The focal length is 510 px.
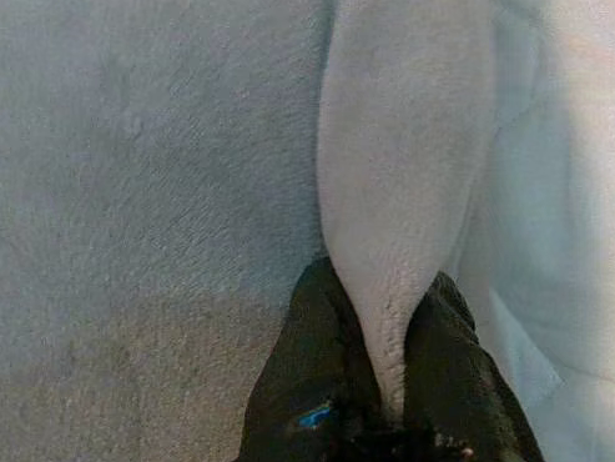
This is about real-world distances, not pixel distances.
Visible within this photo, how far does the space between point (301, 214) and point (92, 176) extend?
0.041 meters

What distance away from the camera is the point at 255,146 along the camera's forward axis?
0.101 meters

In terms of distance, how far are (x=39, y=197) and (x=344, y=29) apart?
0.068 m

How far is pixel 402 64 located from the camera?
94 millimetres

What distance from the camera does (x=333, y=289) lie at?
0.077 meters

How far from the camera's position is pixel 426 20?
0.322 feet

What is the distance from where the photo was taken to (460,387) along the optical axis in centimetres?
6.2

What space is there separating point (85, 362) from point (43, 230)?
2.7cm

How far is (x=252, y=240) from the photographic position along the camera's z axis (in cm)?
9.8

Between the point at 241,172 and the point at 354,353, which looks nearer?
the point at 354,353

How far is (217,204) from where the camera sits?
9.9cm

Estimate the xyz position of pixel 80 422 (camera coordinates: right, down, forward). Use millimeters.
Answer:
(-39, 33, 88)

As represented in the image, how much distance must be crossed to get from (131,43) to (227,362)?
0.218 ft

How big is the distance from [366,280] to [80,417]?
0.056 m

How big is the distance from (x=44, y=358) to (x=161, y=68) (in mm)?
59

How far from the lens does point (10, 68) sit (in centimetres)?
10.8

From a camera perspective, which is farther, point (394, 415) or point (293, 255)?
point (293, 255)

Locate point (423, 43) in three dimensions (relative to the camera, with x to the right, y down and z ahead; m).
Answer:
(0.022, -0.036, 0.096)

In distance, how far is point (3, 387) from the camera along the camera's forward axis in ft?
0.296

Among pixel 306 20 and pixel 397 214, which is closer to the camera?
pixel 397 214

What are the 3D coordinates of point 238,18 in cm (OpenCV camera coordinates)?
(-1.4, -4.3, 10.4)
